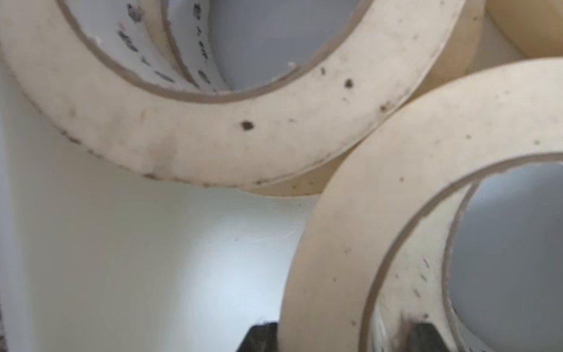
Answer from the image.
<question>What depth does the camera see the spot at pixel [458, 295] at (millimetres)? A rough figure will do. Leave out the unit.</question>
<answer>154</answer>
<question>How far is it from the spot at pixel [204, 297] over to the spot at pixel [115, 108] (millimetres)? A rough figure will do. Leave out the unit.</question>
<answer>93</answer>
<question>Estimate the true distance between the spot at pixel [92, 321] and the spot at pixel [24, 344]. In millimetres, please. A rough figure will do. Leave out the unit.</question>
<answer>16</answer>
